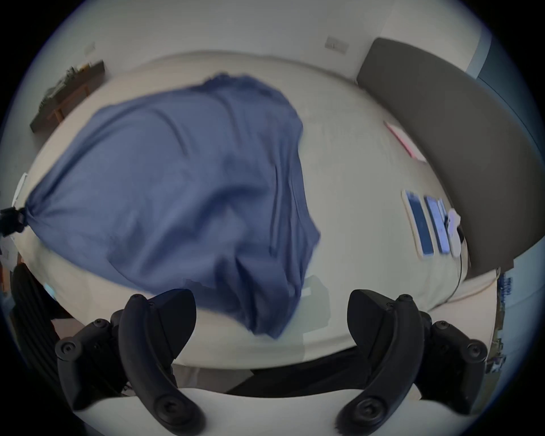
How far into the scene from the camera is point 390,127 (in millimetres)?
483

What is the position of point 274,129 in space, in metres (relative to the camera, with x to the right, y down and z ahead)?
(0.003, -0.171, 0.281)

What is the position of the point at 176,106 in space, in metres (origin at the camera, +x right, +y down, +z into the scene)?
(-0.229, -0.268, 0.279)

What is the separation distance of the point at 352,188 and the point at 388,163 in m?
0.199

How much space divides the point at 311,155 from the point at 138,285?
1.050ft

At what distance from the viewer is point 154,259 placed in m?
0.144

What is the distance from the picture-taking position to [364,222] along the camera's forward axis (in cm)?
22.5

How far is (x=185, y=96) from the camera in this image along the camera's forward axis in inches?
12.06

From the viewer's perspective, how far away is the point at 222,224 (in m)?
0.180

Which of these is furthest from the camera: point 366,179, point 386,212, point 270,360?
point 366,179

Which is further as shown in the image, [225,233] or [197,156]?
[197,156]

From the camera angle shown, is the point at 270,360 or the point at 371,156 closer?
the point at 270,360

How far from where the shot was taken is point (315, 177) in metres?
0.243

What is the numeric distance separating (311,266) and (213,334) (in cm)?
13.3

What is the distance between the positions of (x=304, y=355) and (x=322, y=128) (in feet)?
1.355

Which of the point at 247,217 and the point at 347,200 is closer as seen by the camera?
the point at 247,217

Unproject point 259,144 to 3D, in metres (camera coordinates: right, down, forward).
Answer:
(-0.023, -0.124, 0.253)

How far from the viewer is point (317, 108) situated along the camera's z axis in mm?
373

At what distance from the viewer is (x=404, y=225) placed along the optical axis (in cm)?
24.5

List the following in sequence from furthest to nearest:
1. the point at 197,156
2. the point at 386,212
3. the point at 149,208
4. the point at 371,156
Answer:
1. the point at 371,156
2. the point at 386,212
3. the point at 197,156
4. the point at 149,208

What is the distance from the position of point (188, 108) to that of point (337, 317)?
47.1 cm

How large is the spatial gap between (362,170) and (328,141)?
0.093 m

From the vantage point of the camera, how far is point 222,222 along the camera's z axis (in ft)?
0.596
